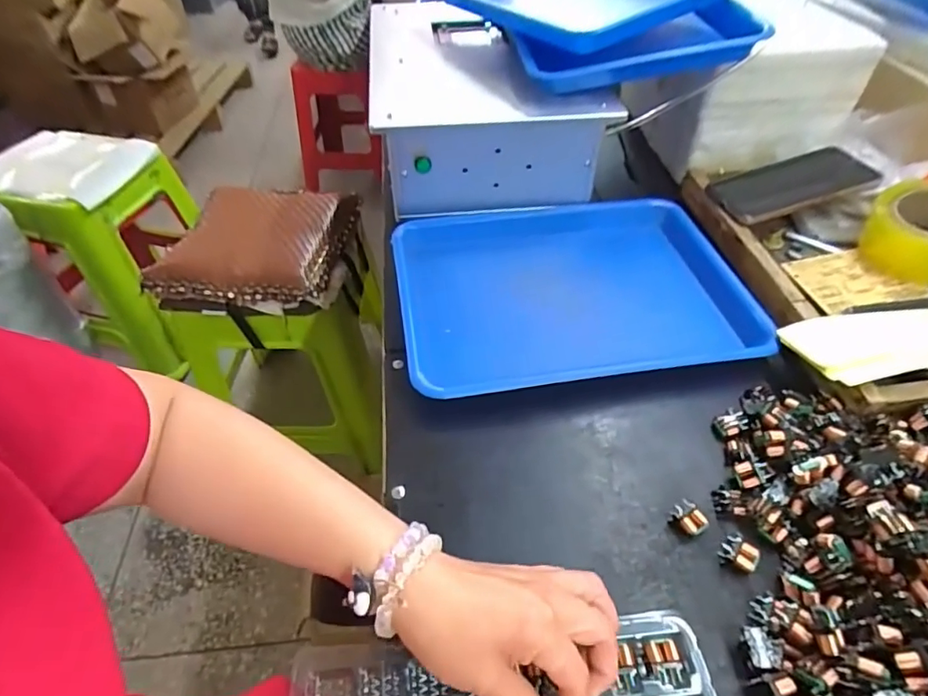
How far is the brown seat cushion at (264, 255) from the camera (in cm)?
94.6
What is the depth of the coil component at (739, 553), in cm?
36.0
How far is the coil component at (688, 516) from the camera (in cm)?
37.8
